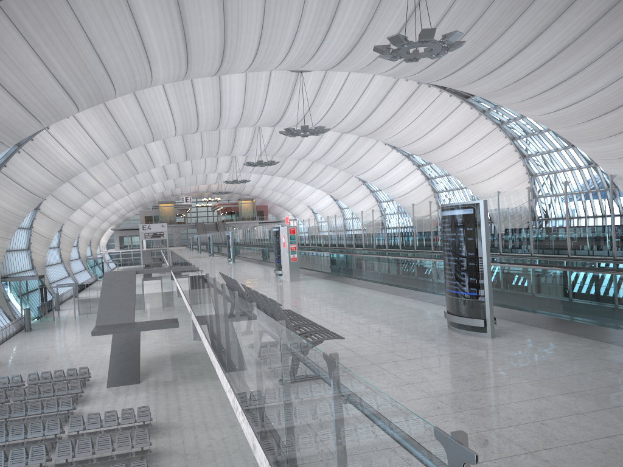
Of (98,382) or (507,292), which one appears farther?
(98,382)

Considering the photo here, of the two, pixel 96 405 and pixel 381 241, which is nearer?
pixel 381 241

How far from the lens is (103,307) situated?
2583 centimetres

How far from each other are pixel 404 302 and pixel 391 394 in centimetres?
627

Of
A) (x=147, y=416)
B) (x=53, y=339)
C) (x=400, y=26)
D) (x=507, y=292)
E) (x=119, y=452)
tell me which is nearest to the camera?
(x=507, y=292)

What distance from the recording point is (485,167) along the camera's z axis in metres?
53.2

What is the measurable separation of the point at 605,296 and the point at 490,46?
2803 centimetres

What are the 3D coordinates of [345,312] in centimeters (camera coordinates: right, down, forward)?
(66, 152, 1032)

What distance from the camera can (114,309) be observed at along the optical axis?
2571cm

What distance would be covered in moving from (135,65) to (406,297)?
21283 mm

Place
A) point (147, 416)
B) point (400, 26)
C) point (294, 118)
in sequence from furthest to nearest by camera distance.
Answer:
point (294, 118)
point (400, 26)
point (147, 416)

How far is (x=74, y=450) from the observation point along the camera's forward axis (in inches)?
631

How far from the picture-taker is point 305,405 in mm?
2711

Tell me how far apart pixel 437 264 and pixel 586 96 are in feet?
97.0

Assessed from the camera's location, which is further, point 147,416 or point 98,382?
point 98,382

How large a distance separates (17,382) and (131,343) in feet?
18.4

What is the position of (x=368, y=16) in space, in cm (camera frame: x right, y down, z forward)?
(298, -1138, 2824)

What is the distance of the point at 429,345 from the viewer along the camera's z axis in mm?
7093

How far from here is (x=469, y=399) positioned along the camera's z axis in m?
4.85

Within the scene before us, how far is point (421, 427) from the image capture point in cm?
148

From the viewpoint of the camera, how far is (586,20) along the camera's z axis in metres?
29.6

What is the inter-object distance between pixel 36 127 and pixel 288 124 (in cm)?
2670

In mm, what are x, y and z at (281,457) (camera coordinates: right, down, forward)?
(-183, 1388, 3341)
